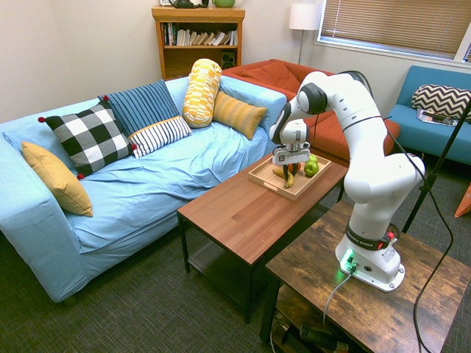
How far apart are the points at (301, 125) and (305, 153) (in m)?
0.217
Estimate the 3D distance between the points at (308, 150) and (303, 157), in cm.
4.5
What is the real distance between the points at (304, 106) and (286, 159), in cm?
39.8
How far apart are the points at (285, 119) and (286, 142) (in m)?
0.148
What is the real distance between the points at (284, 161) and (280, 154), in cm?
4.9
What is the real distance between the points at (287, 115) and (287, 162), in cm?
34.1
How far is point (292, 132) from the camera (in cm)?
129.1
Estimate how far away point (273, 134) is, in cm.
130.4
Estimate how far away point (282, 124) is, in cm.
121.7
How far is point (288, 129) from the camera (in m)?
1.292
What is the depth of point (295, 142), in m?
1.320
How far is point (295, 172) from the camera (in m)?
1.508
